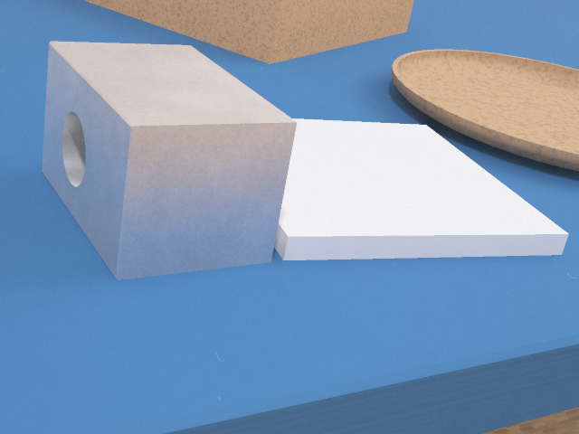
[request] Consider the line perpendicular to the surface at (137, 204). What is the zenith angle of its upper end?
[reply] 90°.
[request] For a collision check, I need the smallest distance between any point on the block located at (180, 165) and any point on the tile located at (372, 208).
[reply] 0.5 centimetres.
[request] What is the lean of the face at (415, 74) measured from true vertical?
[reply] 65°.
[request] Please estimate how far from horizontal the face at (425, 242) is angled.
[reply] 90°.
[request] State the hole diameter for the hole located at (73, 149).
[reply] 2.3 centimetres.
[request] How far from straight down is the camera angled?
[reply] 66°.
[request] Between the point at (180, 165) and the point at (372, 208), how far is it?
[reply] 8.5 centimetres.
